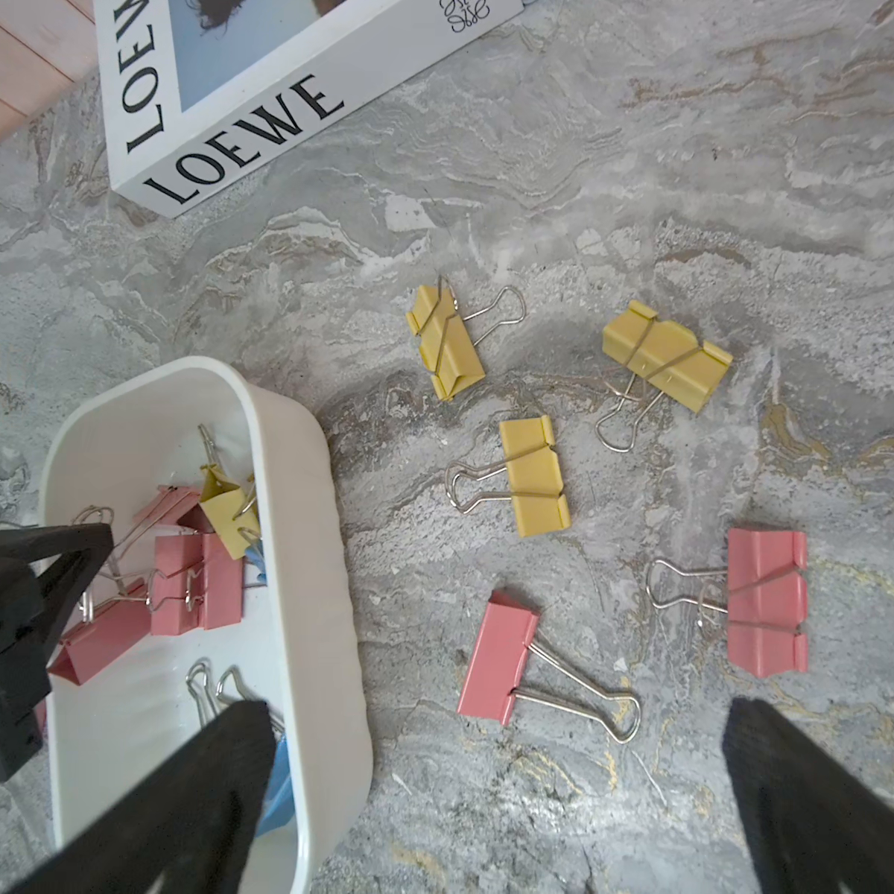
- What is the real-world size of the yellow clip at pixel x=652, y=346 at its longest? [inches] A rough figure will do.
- I'd guess 2 in.
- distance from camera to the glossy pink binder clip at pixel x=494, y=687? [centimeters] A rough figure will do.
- I'd say 23 cm.
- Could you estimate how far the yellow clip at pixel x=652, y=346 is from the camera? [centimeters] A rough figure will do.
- Maybe 22 cm.
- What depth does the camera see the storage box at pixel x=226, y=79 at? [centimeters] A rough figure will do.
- It's 29 cm away.
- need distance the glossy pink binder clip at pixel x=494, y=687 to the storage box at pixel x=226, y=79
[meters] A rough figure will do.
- 0.35 m or so.
